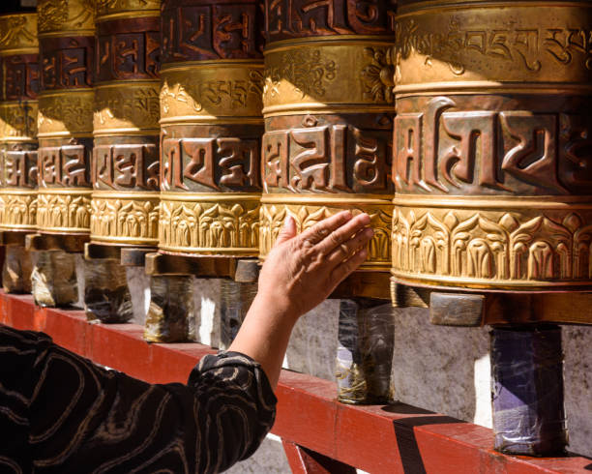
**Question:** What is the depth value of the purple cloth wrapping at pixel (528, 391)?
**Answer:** Maybe 234 centimeters.

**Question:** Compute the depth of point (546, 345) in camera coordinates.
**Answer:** About 235 centimeters from the camera.

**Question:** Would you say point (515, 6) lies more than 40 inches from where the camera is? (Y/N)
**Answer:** Y.

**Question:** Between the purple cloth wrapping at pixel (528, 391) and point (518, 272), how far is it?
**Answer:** 18 centimeters

